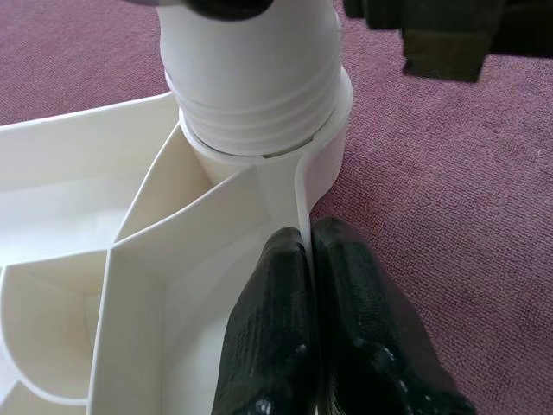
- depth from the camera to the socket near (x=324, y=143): 11cm
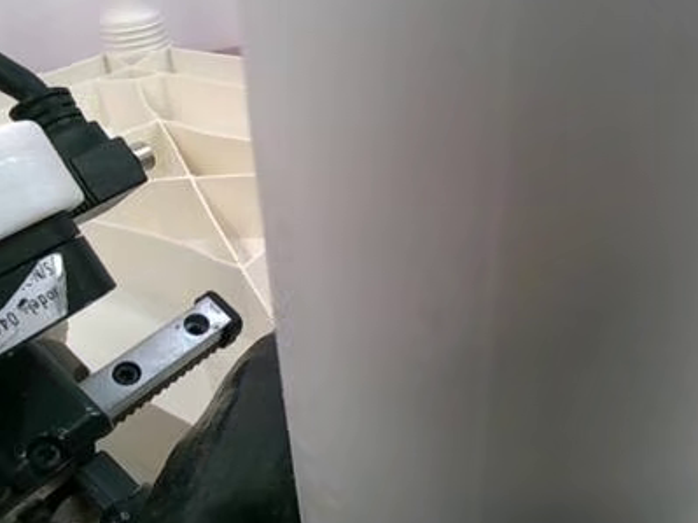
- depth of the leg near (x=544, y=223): 5cm
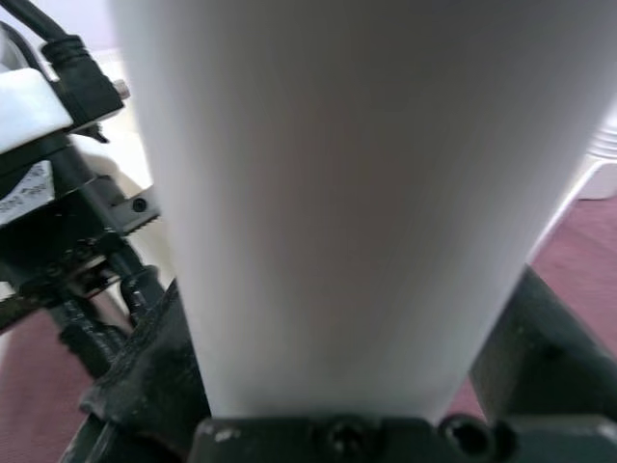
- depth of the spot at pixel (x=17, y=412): 16cm
